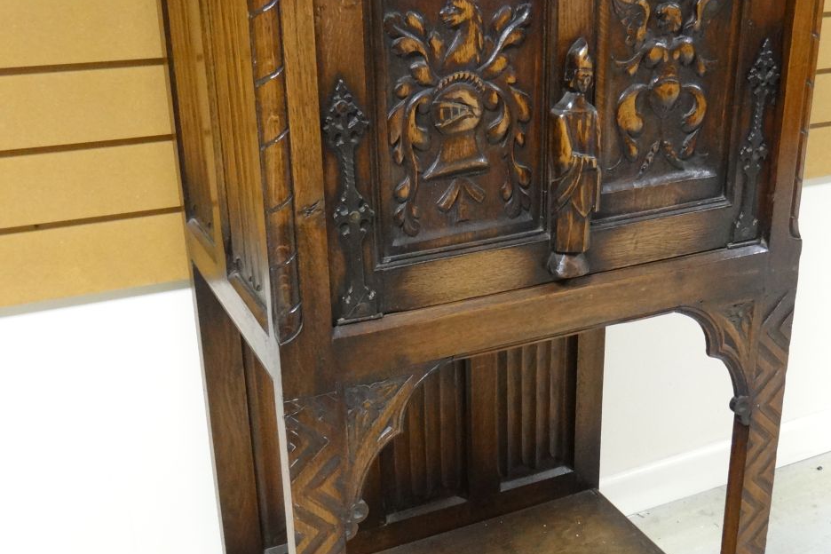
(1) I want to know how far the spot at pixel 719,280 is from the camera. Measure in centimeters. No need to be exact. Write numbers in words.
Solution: one hundred seventy-two centimetres
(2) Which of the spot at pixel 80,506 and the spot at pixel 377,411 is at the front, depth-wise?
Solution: the spot at pixel 377,411
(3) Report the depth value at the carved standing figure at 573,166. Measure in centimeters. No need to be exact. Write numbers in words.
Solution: one hundred fifty-five centimetres
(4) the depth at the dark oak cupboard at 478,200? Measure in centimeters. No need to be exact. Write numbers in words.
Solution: one hundred fifty-five centimetres
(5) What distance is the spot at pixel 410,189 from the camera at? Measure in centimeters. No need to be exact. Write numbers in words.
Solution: one hundred fifty centimetres
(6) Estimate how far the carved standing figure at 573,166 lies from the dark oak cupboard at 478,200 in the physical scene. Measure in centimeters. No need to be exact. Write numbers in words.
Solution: eleven centimetres
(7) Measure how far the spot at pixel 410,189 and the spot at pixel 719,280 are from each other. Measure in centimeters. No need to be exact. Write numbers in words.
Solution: forty-four centimetres
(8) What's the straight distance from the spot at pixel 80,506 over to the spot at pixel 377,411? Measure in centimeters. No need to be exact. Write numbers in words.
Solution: sixty-five centimetres
